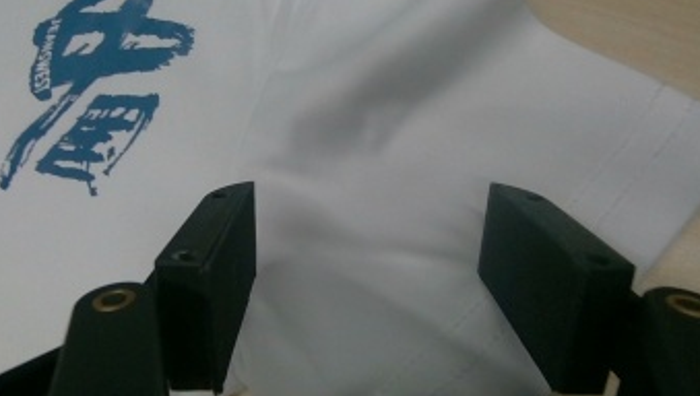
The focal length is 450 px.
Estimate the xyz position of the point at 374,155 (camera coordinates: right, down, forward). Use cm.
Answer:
(0.6, -1.1, 12.0)

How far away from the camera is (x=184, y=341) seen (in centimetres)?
7.0

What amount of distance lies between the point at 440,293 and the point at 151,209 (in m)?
0.082

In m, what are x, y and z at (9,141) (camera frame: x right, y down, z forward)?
(-0.117, -0.019, 0.147)

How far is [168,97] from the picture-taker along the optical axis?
5.71 inches

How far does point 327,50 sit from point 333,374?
85 mm

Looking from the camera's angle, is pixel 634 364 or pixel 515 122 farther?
pixel 515 122

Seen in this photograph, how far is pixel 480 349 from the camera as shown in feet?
0.316

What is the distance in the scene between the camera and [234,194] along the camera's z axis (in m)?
0.091

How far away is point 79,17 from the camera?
156 mm

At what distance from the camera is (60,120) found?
147 mm

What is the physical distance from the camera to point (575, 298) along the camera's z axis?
0.239ft

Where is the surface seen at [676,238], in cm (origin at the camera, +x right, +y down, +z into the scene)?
(8.0, 1.0, 11.5)

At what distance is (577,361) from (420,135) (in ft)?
0.212

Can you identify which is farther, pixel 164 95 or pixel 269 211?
pixel 164 95

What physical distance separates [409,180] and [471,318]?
3.7 cm

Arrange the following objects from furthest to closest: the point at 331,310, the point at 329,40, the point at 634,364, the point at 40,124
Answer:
the point at 40,124
the point at 329,40
the point at 331,310
the point at 634,364

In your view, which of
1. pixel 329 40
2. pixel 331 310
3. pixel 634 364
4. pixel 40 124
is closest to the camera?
pixel 634 364

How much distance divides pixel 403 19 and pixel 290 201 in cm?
5.9

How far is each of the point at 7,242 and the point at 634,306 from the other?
16.5 centimetres

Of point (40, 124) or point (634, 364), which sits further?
point (40, 124)

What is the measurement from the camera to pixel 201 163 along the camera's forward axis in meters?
0.128

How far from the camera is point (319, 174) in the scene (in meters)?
0.118
